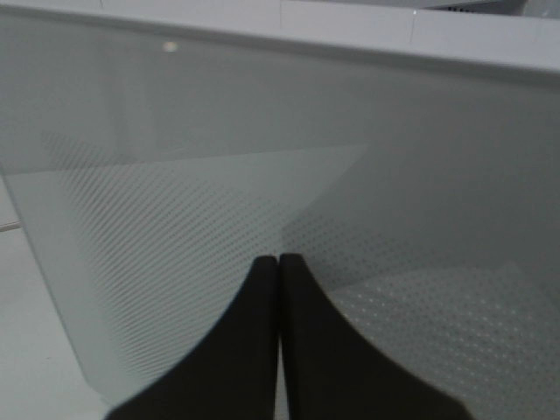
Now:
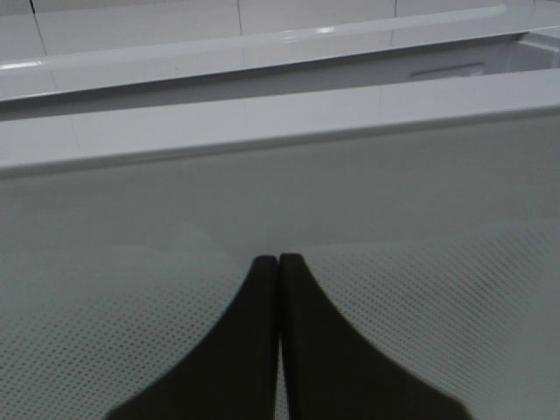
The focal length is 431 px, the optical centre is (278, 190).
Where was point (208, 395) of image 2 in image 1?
on the gripper
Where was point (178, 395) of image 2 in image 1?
on the gripper
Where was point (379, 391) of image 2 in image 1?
on the gripper
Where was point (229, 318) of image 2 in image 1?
on the gripper
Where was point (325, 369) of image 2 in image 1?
on the gripper
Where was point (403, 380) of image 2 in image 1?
on the gripper
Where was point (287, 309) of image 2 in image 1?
on the gripper
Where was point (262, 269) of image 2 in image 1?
on the gripper
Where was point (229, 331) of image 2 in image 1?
on the gripper
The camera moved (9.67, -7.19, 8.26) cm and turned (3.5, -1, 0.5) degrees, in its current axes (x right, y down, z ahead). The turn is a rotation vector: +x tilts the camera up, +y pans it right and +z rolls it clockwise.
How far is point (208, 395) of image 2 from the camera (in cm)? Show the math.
In image 1: it moves with the camera, so can't triangulate
Estimated depth: about 6.1 cm
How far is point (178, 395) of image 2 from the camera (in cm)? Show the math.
In image 1: it moves with the camera, so can't triangulate
Estimated depth: about 6.1 cm
